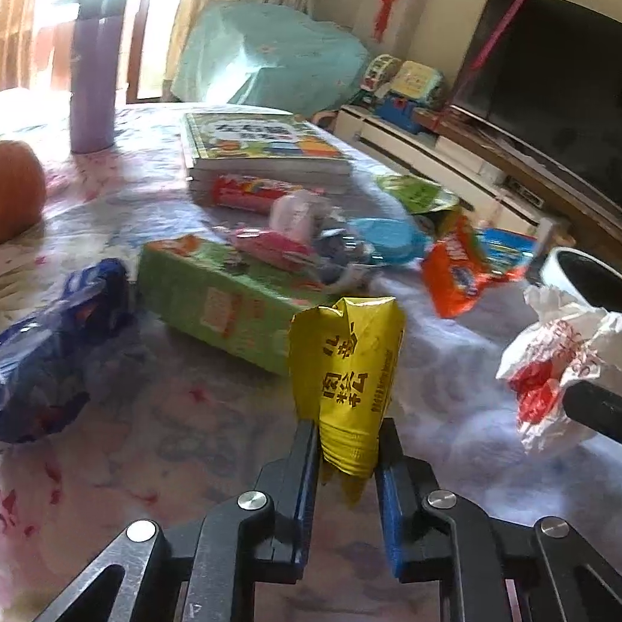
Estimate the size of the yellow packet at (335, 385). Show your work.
True size ≈ 4.5 cm
Edges: (322, 449), (353, 298)
Size in pixels = √((353 − 322)² + (449 − 298)²) = 154 px
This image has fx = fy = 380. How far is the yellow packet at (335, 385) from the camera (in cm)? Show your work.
Depth = focal length × true size / size in pixels = 380 × 4.5 / 154 = 11.1 cm
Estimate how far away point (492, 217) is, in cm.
125.0
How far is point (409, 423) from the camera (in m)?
0.201
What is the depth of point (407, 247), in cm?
29.0
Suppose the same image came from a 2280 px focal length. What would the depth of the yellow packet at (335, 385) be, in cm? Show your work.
Depth = focal length × true size / size in pixels = 2280 × 4.5 / 154 = 66.6 cm
